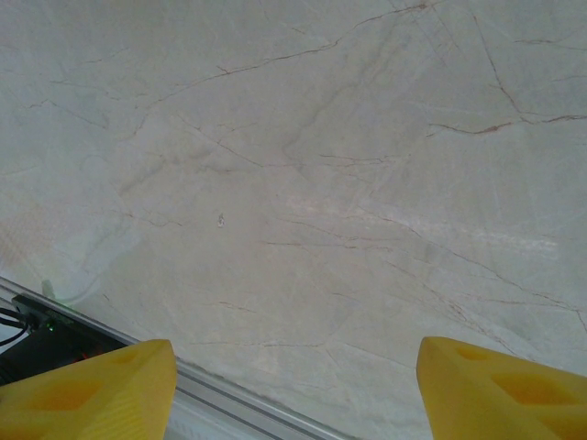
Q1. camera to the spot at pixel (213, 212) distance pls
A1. It's roughly 23 centimeters from the lens.

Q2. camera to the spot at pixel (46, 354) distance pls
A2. It's roughly 39 centimeters from the lens.

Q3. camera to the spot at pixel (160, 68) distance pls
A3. It's roughly 20 centimeters from the lens.

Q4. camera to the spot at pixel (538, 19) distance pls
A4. It's roughly 12 centimeters from the lens.

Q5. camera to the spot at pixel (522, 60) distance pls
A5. It's roughly 13 centimeters from the lens.

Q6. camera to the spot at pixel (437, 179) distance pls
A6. It's roughly 16 centimeters from the lens.

